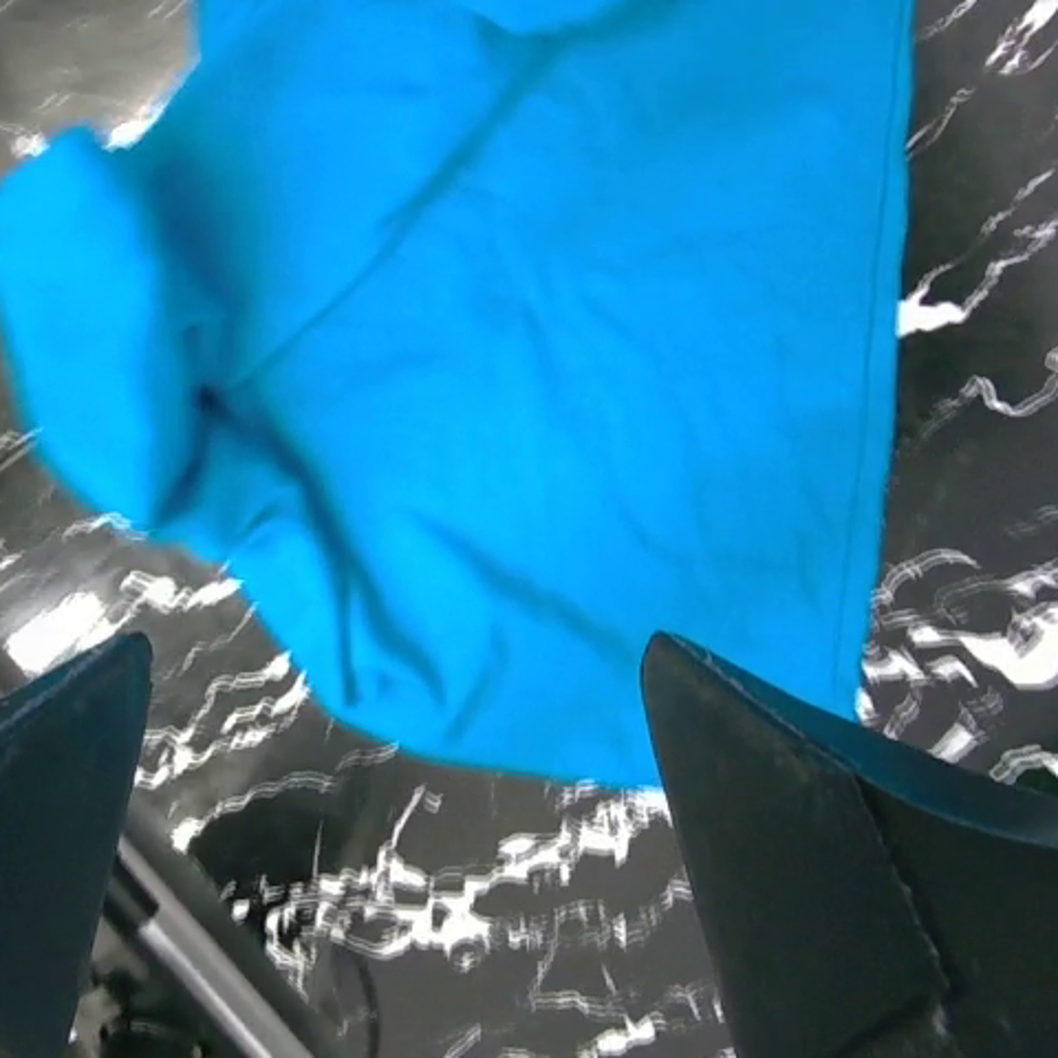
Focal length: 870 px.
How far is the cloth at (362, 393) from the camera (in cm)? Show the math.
Actual size ≈ 27.6 cm
Edge pixels: (18, 393), (893, 393)
Size in pixels = 893 − 18 = 875 px
Distance from the camera = focal length × actual size / size in pixels = 870 × 27.6 / 875 = 27.4 cm
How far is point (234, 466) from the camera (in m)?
0.292
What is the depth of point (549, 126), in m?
0.263
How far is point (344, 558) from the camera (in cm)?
32.0
